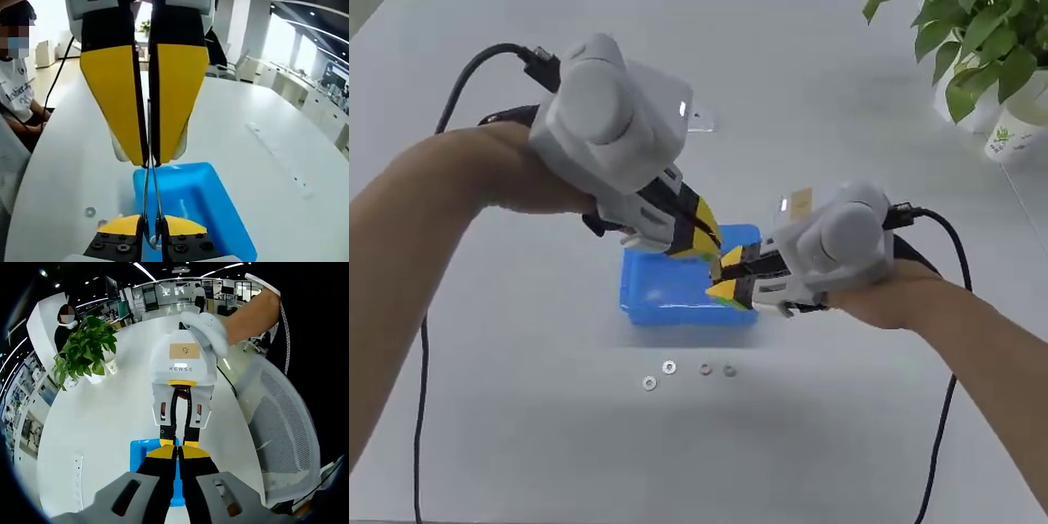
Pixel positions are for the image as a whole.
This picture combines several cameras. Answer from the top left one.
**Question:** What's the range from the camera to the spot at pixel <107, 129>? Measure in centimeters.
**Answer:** 36.8

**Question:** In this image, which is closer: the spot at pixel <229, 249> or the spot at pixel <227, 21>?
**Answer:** spot at pixel <229, 249>

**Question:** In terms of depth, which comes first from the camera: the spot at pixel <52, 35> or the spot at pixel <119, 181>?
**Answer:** spot at pixel <119, 181>

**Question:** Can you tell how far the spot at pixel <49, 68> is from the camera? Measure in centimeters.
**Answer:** 298.8

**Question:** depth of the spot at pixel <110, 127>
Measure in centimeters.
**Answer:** 5.8

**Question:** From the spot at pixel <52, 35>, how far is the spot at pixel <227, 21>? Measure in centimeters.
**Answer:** 431.7

